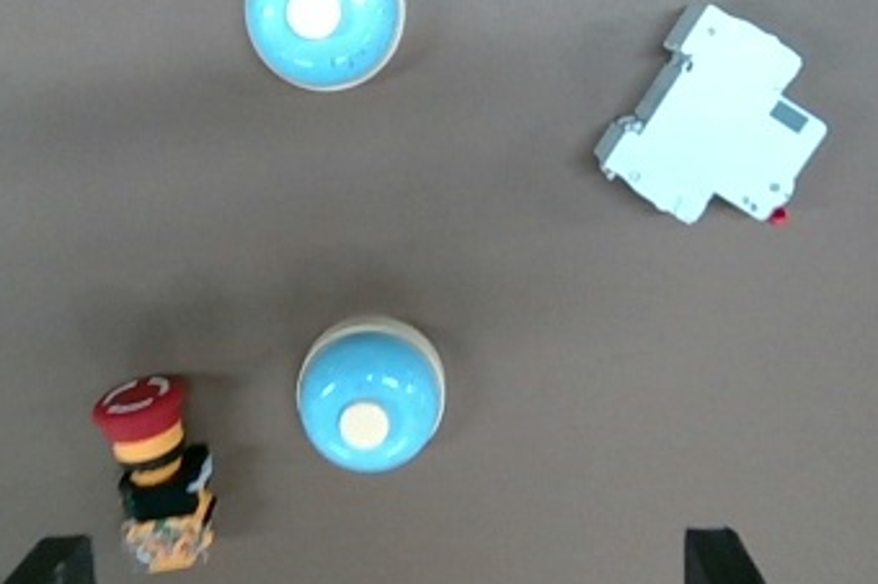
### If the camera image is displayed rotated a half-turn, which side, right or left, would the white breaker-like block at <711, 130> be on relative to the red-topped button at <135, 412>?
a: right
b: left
b

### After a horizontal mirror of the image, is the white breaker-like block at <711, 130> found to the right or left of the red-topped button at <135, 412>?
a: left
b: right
a

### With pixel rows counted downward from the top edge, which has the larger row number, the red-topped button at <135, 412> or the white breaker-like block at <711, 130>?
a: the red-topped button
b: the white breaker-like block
a

